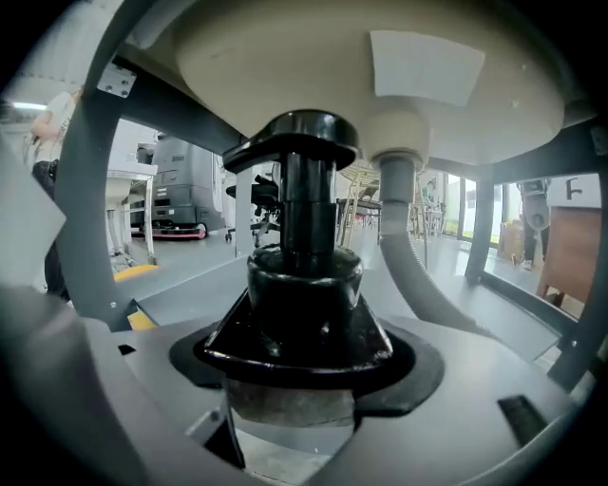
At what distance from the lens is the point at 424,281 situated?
0.373 feet

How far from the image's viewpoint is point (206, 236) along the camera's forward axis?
123.9 cm

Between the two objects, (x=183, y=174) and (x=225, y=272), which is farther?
(x=183, y=174)

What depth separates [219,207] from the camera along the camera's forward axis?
141.9cm

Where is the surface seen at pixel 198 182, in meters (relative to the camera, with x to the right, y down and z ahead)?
(-0.906, -0.500, 1.030)

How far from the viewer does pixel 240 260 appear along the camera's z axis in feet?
1.003

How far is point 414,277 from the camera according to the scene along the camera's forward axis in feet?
0.393

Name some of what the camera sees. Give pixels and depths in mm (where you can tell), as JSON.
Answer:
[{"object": "black pump bottle", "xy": [305, 284]}, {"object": "drain hose", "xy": [418, 266], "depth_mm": 122}]

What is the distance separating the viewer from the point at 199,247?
850mm

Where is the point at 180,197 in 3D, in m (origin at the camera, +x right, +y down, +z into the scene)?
(-0.998, -0.347, 0.930)

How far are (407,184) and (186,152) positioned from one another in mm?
1479

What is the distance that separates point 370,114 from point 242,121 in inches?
6.56

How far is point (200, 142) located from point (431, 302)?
0.413m

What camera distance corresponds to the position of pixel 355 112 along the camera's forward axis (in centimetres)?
10.3

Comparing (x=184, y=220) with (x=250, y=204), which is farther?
(x=184, y=220)

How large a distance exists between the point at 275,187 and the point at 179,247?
0.785m

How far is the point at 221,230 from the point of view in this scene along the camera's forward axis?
1.660 meters

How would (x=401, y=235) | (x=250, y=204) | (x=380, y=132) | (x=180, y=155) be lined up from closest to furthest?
1. (x=380, y=132)
2. (x=401, y=235)
3. (x=250, y=204)
4. (x=180, y=155)
